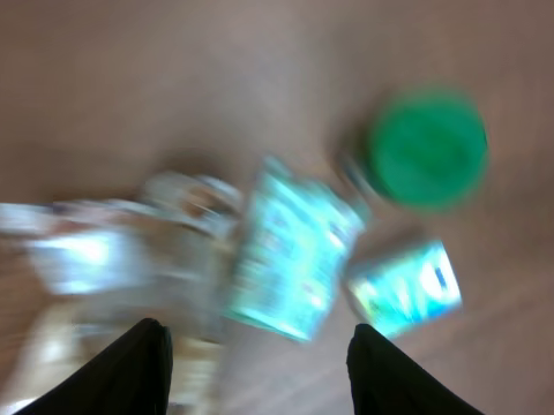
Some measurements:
Reply with right or left: which side of the teal packet located at (403,287) is the pale green packet located at (304,225) on in the image? Left
Is the pale green packet located at (304,225) thinner than 130 mm across? Write 1 for yes and 0 for no. 1
